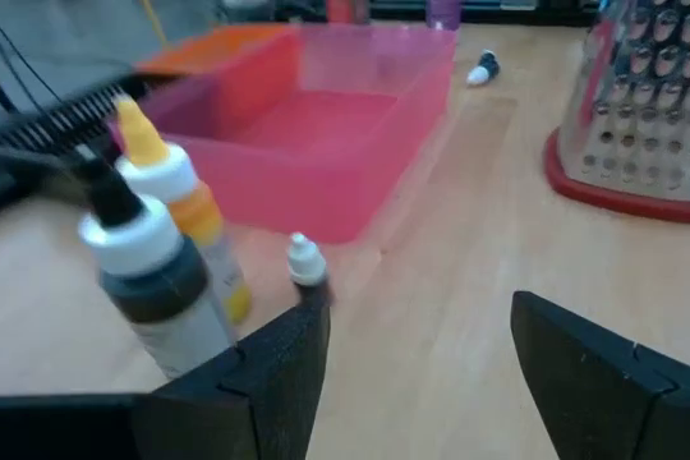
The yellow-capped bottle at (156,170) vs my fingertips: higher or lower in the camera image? higher
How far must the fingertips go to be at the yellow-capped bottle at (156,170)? 12.3 centimetres
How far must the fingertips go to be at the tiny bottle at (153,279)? 9.6 centimetres
